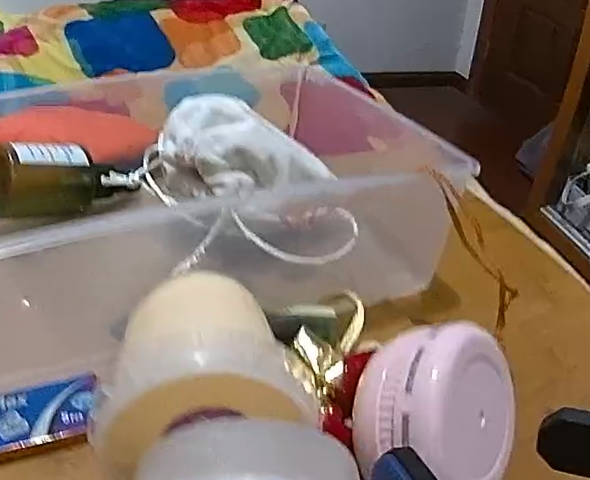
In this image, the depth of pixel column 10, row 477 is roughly 15.8 cm.
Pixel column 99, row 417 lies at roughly 13.4 cm from the camera.
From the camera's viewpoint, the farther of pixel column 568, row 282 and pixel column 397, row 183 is pixel column 568, row 282.
